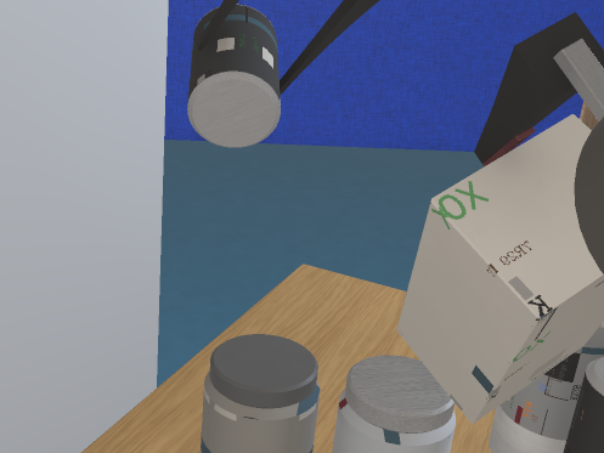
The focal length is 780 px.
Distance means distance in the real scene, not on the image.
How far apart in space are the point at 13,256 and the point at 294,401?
374 millimetres

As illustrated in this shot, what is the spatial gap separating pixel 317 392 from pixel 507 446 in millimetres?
167

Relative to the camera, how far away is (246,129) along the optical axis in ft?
2.074

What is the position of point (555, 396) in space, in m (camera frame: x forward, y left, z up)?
(0.550, -0.177, -0.118)

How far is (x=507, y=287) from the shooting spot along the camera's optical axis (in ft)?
0.920

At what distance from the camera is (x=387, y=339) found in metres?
0.754

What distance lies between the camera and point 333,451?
49.8cm

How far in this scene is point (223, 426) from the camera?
495 mm

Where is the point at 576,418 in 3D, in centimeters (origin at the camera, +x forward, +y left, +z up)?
(50.2, -17.4, -12.2)

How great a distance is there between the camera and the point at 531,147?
0.311m

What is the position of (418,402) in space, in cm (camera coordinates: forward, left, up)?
(46.4, -6.9, -10.4)

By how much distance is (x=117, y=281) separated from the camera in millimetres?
915

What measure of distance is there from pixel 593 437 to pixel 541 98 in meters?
0.305

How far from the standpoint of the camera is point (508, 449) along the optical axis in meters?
0.584

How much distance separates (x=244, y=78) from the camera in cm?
59.9
